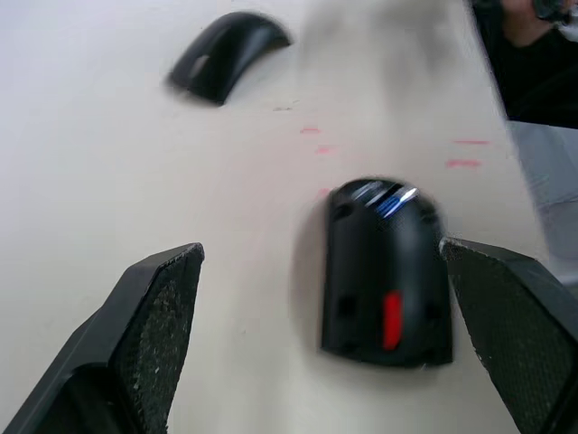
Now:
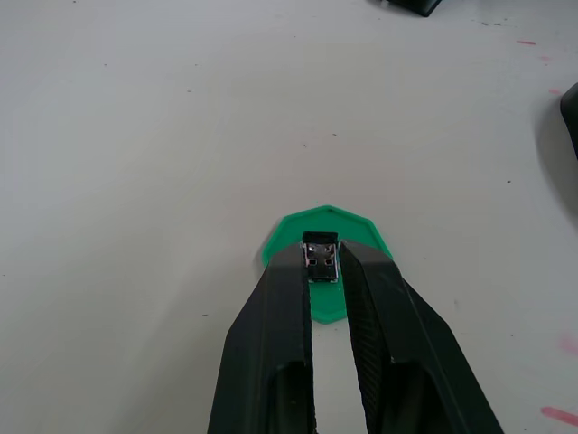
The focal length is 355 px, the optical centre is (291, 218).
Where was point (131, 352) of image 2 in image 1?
out of view
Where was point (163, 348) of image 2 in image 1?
out of view
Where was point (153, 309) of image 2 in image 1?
out of view
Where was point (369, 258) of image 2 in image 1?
on the gripper
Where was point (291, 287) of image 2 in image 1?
on the gripper
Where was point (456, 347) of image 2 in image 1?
on the gripper
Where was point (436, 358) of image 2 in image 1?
on the gripper
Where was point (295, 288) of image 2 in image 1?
on the gripper
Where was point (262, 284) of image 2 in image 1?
on the gripper
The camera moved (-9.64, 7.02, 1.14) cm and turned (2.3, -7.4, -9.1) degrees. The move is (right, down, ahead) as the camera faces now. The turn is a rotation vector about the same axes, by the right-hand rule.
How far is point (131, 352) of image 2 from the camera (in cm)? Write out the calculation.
In image 1: out of view, so can't triangulate
Depth ≈ 12.0 cm
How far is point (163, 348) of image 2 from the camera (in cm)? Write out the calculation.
In image 1: out of view, so can't triangulate
Depth ≈ 11.9 cm
